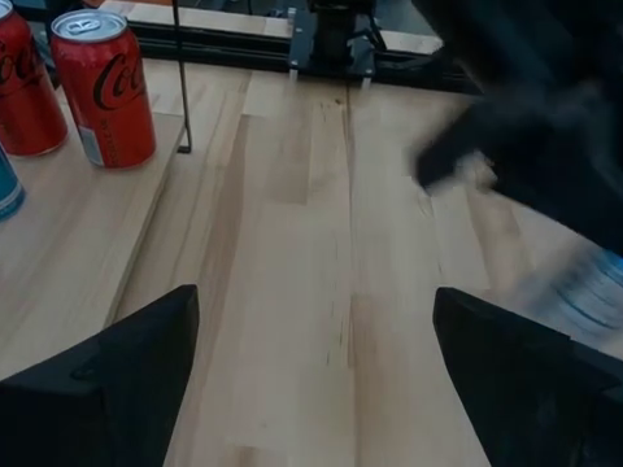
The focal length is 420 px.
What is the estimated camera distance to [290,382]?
0.321m

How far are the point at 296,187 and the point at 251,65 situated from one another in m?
0.265

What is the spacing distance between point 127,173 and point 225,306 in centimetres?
15.7

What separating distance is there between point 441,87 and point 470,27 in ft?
1.517

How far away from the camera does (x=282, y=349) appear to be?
13.26 inches

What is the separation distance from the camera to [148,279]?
14.29 inches

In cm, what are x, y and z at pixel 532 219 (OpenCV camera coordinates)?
(24.4, -1.5, 47.6)

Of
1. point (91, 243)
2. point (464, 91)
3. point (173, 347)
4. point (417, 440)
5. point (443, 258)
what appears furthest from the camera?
point (464, 91)

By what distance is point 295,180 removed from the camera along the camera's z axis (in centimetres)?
47.1

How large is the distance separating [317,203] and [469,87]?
0.349 m

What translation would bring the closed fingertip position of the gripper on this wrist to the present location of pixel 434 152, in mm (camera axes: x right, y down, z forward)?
(48, -55, 74)

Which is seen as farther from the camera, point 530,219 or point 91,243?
point 530,219

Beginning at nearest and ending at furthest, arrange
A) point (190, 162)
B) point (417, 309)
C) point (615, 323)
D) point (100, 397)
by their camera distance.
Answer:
point (100, 397), point (615, 323), point (417, 309), point (190, 162)

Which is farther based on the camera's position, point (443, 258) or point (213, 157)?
point (213, 157)

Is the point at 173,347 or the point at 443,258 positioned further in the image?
the point at 443,258

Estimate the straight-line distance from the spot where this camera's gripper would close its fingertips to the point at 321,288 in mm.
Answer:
273

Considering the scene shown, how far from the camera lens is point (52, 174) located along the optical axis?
37.1 centimetres

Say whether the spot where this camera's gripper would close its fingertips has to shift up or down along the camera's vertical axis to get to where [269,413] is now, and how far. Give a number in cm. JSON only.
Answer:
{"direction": "down", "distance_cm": 11.1}

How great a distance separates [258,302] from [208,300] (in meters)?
0.044

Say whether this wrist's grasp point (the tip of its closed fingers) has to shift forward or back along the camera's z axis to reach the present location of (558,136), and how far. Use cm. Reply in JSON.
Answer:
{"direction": "forward", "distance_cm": 6.8}

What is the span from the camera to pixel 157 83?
22.47 inches

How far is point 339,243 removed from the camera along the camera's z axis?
41.9cm

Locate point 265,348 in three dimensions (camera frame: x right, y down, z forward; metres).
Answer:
(-0.038, 0.092, 0.336)

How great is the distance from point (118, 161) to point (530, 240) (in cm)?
42.3

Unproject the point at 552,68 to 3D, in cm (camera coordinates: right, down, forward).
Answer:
(10.8, -7.4, 19.3)

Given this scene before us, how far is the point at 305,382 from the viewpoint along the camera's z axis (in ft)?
1.058

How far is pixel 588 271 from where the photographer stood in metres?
0.223
